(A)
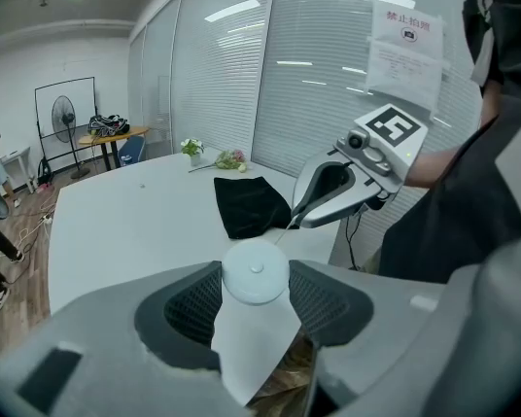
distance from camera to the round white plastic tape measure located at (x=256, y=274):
11.6 cm.
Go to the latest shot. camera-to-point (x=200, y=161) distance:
79.4 cm.
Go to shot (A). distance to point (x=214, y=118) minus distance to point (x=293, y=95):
33.2 cm.
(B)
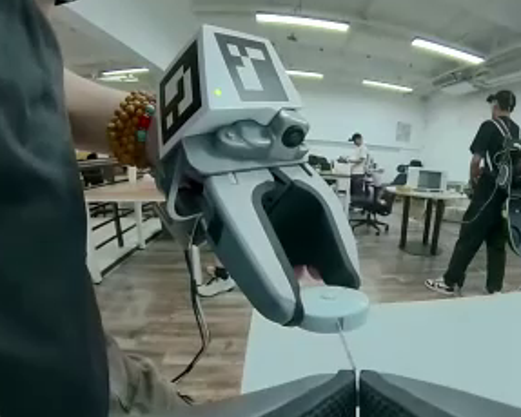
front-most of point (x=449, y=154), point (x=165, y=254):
Point (x=165, y=254).
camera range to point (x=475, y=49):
391.9 cm.
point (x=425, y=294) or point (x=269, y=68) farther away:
Point (x=425, y=294).
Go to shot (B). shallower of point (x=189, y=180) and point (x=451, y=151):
Point (x=189, y=180).
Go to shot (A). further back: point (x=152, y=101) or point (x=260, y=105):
Point (x=152, y=101).
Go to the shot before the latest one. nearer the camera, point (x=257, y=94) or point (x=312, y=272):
Point (x=312, y=272).
